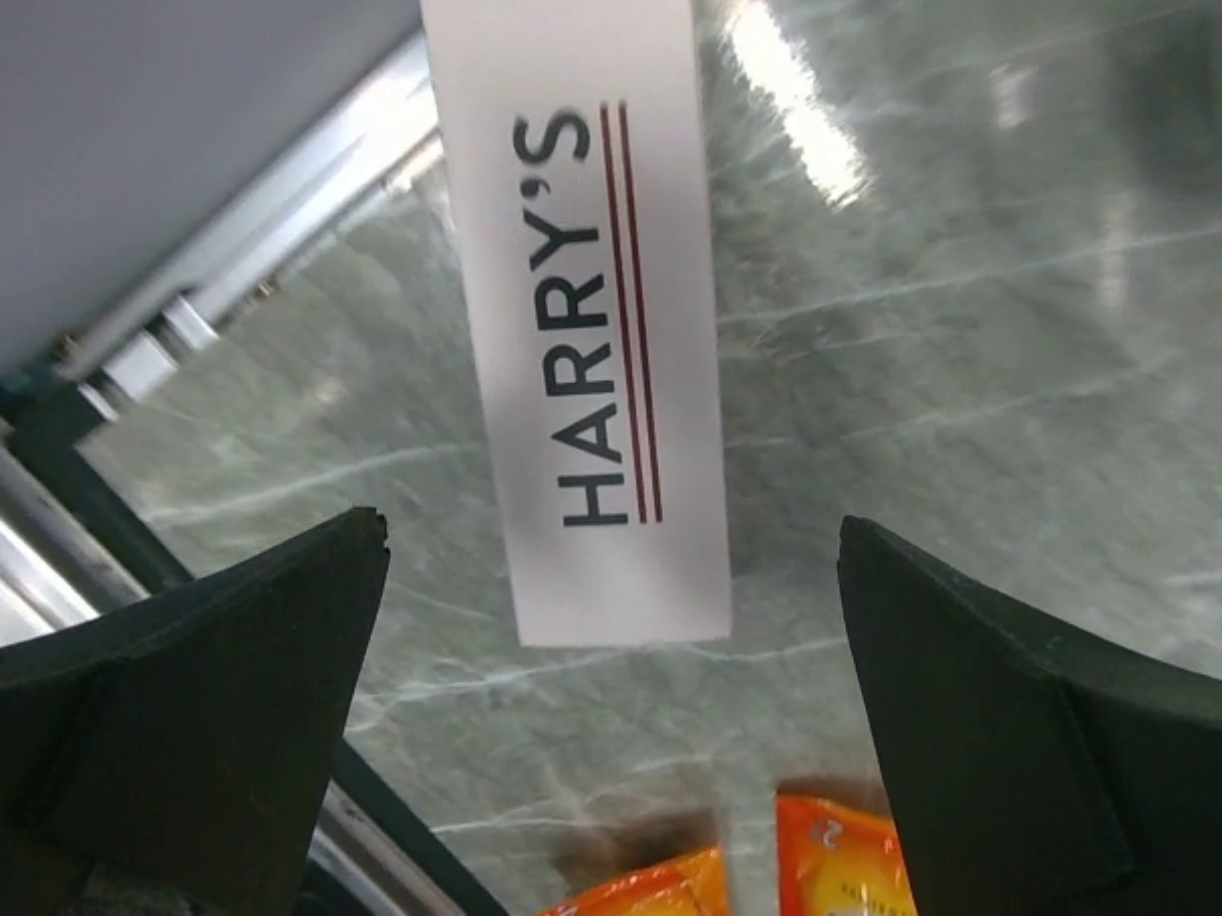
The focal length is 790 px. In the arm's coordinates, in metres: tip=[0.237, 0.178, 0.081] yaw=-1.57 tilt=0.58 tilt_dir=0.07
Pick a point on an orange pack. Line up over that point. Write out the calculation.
Orange pack: at (838, 854)
Going straight down, the gripper lands at: (626, 461)
Offset right in the image ~ 0.066 m
Offset up in the image ~ -0.137 m
Image right, in the arm's axes = (cos(yaw), sin(yaw)) = (cos(-1.57), sin(-1.57)) = (0.001, -1.000)
Image up, in the arm's axes = (-sin(yaw), cos(yaw)) = (1.000, 0.001)
Move = offset right * image right + offset up * image up = 0.066 * (0.001, -1.000) + (-0.137) * (1.000, 0.001) = (-0.137, -0.066) m
Target = tip + move = (0.237, 0.178) + (-0.137, -0.066) = (0.100, 0.112) m
Distance to move = sqrt((-0.137)**2 + (-0.066)**2) = 0.152 m
Lined up to begin with (within 0.02 m)? 0.152 >= 0.02, so no
